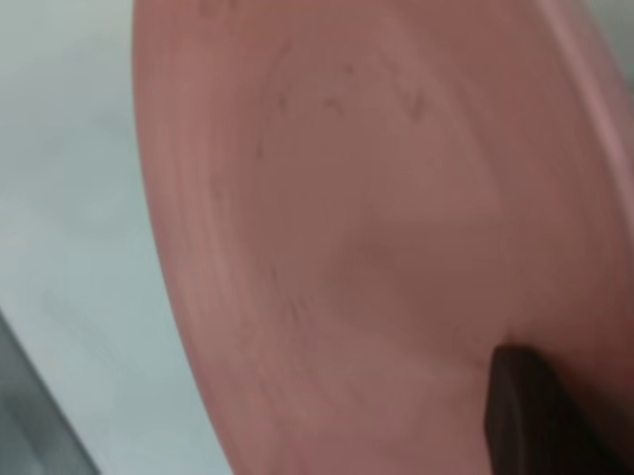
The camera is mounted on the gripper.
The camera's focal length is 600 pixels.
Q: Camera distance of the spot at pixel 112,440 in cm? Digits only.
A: 31.7
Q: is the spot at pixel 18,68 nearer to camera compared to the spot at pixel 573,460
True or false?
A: False.
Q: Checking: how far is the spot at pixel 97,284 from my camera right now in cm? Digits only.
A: 32.4
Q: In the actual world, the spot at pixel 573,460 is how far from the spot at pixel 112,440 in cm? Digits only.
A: 28.1
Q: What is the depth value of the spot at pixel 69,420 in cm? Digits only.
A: 31.9
